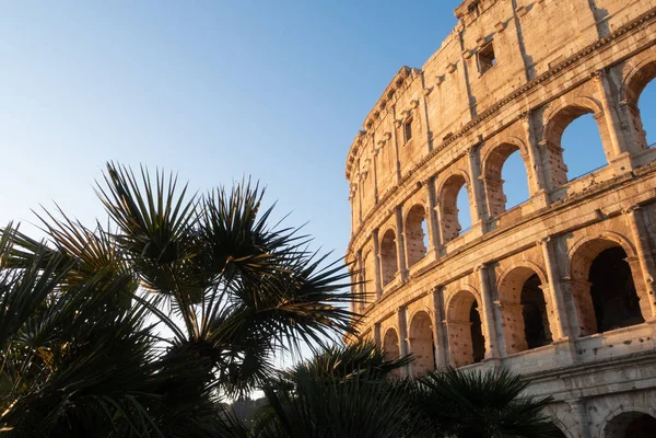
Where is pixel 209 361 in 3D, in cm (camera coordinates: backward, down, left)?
(-659, 164, 137)

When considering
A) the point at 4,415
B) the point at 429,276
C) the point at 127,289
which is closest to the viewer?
the point at 4,415

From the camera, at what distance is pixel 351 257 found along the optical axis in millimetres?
29188

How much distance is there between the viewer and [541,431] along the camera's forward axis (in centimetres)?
750

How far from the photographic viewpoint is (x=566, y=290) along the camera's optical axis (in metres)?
14.6

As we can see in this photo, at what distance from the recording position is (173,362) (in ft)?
17.9

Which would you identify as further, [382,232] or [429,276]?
[382,232]

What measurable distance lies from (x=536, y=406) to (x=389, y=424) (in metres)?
3.79

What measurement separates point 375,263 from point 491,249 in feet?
26.1

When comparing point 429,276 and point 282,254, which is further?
point 429,276

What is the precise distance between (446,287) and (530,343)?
4.18m

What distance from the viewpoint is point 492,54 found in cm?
1991

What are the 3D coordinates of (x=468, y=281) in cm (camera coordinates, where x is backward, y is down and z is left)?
(-1727, 190, -424)

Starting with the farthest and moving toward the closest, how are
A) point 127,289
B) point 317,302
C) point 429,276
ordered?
1. point 429,276
2. point 317,302
3. point 127,289

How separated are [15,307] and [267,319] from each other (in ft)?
11.8

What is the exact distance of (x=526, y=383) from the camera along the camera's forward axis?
352 inches

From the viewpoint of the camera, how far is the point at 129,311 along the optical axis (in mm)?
5121

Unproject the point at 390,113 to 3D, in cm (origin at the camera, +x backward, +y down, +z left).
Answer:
(-2511, -463, -276)

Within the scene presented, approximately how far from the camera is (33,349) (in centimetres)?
448

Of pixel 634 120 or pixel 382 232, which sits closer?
pixel 634 120

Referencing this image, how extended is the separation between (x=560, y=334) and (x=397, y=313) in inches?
291

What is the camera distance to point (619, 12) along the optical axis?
1544cm

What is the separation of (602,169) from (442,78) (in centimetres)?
834
